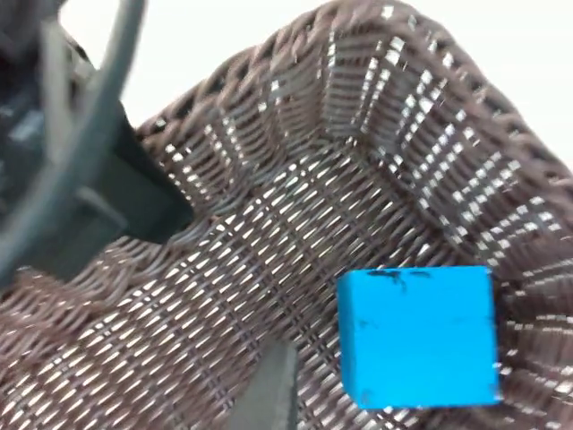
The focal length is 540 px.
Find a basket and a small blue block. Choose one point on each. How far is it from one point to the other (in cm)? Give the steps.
Basket: at (351, 142), depth ≈ 32.1 cm
Small blue block: at (418, 347), depth ≈ 20.9 cm
Offset in the image plane ≈ 9.7 cm
Depth offset = 32.1 − 20.9 = 11.2 cm
Total distance = √(offset in the image plane² + depth offset²) = √(9.7² + 11.2²) = 14.8 cm
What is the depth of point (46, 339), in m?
0.29
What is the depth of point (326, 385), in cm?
29.0
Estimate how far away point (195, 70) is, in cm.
42.2
